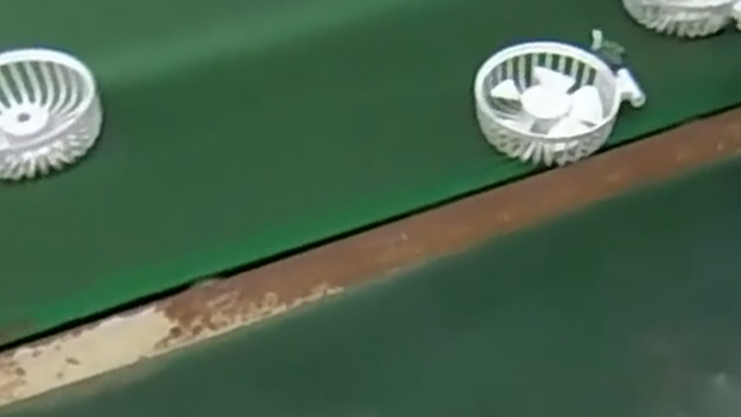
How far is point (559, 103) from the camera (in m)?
0.585
